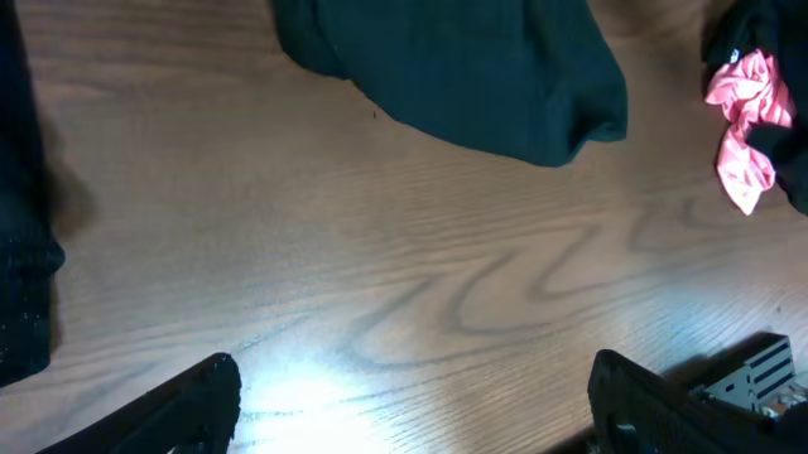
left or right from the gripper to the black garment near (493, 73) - Right
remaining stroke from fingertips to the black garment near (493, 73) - 0.310 meters
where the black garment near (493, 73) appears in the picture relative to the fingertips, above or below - Above
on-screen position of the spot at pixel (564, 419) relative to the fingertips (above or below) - Below
